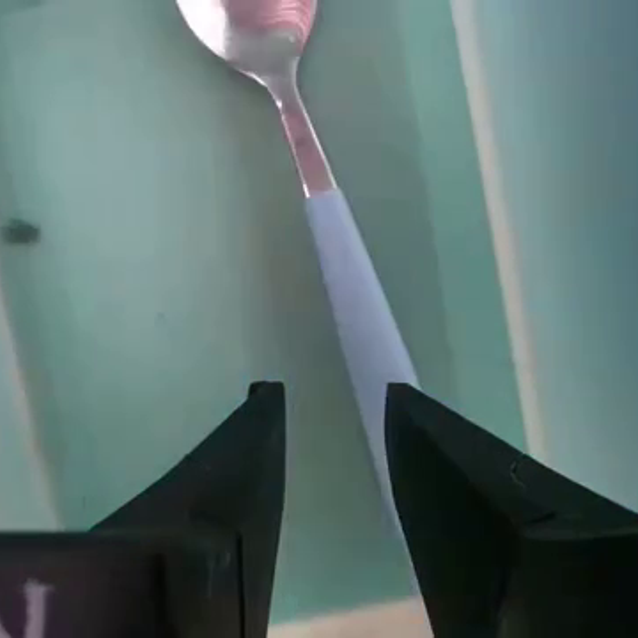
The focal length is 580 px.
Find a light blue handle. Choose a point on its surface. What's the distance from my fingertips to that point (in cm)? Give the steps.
Where the fingertips would meet: pixel (348, 416), depth ≈ 10.9 cm
Light blue handle: pixel (376, 355), depth ≈ 13.3 cm
Forward = object depth − fingertip depth = 13.3 − 10.9 = 2.4 cm
Right of the fingertips ≈ 0.9 cm
Down from the fingertips ≈ -1.0 cm
Straight-line distance = √(forward² + right² + down²) = √(2.4² + 0.9² + (-1.0)²) = 2.8 cm
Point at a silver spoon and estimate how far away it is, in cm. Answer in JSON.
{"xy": [254, 32], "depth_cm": 12.2}
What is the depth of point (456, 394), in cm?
13.3
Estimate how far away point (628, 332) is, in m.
0.13
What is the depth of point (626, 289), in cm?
13.3
